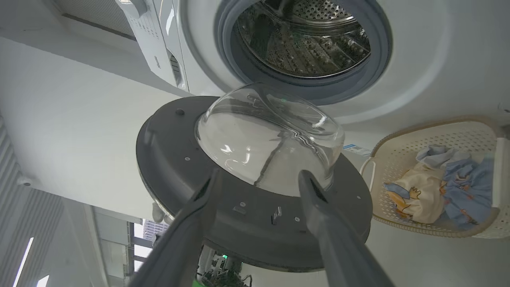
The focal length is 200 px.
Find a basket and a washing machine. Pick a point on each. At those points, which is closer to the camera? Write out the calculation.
Basket: at (471, 134), depth ≈ 36.3 cm
Washing machine: at (397, 62), depth ≈ 31.4 cm
Compare the depths: 31.4 < 36.3
Answer: washing machine
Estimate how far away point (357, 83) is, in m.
0.401
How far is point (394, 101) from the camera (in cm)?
40.4
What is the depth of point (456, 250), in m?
0.388
